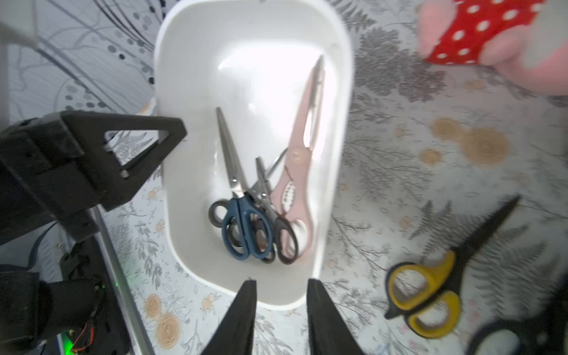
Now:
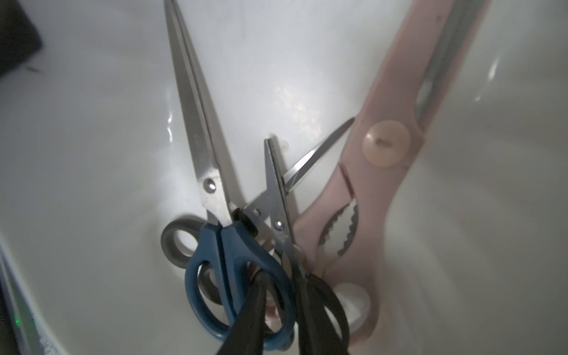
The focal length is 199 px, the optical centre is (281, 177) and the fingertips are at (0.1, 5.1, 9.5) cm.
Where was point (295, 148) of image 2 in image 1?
[267, 161]
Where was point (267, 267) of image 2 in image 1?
[260, 215]
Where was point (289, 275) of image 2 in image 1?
[270, 220]
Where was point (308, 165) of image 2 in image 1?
[273, 167]
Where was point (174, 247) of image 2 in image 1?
[214, 217]
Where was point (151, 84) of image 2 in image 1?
[209, 139]
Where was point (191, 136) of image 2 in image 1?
[226, 159]
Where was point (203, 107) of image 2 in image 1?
[231, 147]
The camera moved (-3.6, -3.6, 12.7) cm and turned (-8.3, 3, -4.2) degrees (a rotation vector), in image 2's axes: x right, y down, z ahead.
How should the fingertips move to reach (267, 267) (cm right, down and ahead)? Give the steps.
In image 1: (260, 215)
Lens distortion: small
Without the rotation = (260, 215) rotated by (8.3, -3, 4.2) degrees = (248, 184)
Shift in y = 184 - 267 = -83 px
Pixels from centre = 184 - 177 = 7 px
Depth = (focal length * move down - pixels from centre * move ahead) / shift = (199 * (-3.6) - 7 * 12.7) / (-83) = (-716.4 - 88.9) / (-83) = -805.3 / (-83) = 9.7 cm
Right of the camera ~ -0.6 cm
Down from the camera ~ 4.1 cm
Offset = (right, down, depth) - fingertips = (-0.6, 4.1, 9.7) - (0.1, 5.1, 9.5) = (-0.7, -1.0, 0.2) cm
If I closed now, would that point be between the fingertips? maybe
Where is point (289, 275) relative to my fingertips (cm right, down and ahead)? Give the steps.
In image 1: (270, 220)
Lens distortion: small
Without the rotation = (270, 220) rotated by (8.3, -3, 4.2) degrees = (258, 189)
Shift in y = 189 - 275 = -86 px
Pixels from centre = 189 - 177 = 12 px
Depth = (focal length * move down - pixels from centre * move ahead) / shift = (199 * (-3.6) - 12 * 12.7) / (-86) = (-716.4 - 152.4) / (-86) = -868.8 / (-86) = 10.1 cm
Right of the camera ~ 0.4 cm
Down from the camera ~ 4.7 cm
Offset = (right, down, depth) - fingertips = (0.4, 4.7, 10.1) - (0.1, 5.1, 9.5) = (0.3, -0.4, 0.6) cm
If I closed now, would that point be between the fingertips? maybe
